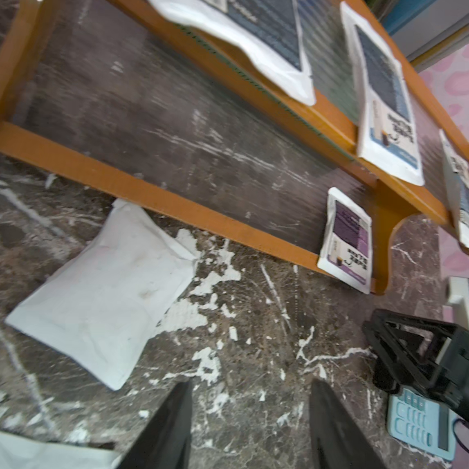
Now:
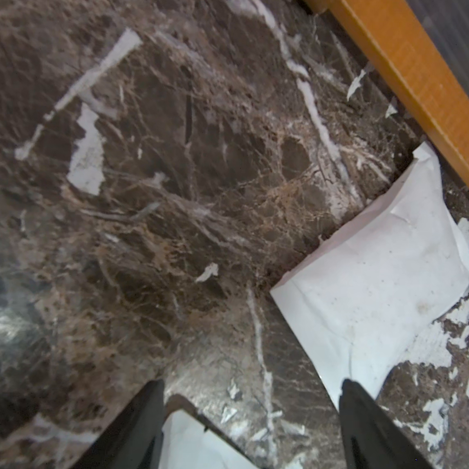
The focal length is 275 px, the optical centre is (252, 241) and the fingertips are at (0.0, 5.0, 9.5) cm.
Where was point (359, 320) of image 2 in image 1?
[89, 317]
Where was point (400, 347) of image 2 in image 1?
[139, 323]
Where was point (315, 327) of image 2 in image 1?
[56, 332]
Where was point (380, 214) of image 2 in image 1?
[90, 249]
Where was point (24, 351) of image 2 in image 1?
out of view
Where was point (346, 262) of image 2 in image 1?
[64, 285]
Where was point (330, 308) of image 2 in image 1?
[61, 317]
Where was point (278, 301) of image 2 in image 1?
[17, 325]
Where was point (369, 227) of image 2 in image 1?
[81, 259]
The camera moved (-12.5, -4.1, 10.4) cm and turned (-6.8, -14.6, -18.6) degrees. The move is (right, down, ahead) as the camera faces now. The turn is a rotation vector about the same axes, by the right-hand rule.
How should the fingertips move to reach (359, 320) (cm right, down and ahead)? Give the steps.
Match in image 1: (89, 317)
Lens distortion: small
Without the rotation = (89, 317) rotated by (6.8, 14.6, 18.6) degrees = (165, 239)
Disparity in x = 165 - 359 = -194 px
Pixels from centre = 165 - 252 = -87 px
Depth = (focal length * move right - pixels from centre * move ahead) / disparity = (275 * (-12.5) - (-87) * 10.4) / (-194) = (-3437.5 - (-904.8)) / (-194) = -2532.7 / (-194) = 13.1 cm
Right of the camera ≈ 5.1 cm
Down from the camera ≈ 3.5 cm
Offset = (right, down, depth) - fingertips = (5.1, 3.5, 13.1) - (0.0, 5.0, 9.5) = (5.1, -1.5, 3.6) cm
If I closed now, would that point be between the fingertips? no
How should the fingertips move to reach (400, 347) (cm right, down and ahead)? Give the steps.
Match in image 1: (139, 323)
Lens distortion: small
Without the rotation = (139, 323) rotated by (6.8, 14.6, 18.6) degrees = (202, 259)
Disparity in x = 202 - 400 = -198 px
Pixels from centre = 202 - 252 = -50 px
Depth = (focal length * move right - pixels from centre * move ahead) / disparity = (275 * (-12.5) - (-50) * 10.4) / (-198) = (-3437.5 - (-520)) / (-198) = -2917.5 / (-198) = 14.7 cm
Right of the camera ≈ 7.9 cm
Down from the camera ≈ 5.3 cm
Offset = (right, down, depth) - fingertips = (7.9, 5.3, 14.7) - (0.0, 5.0, 9.5) = (7.9, 0.3, 5.2) cm
If I closed now, would that point be between the fingertips? no
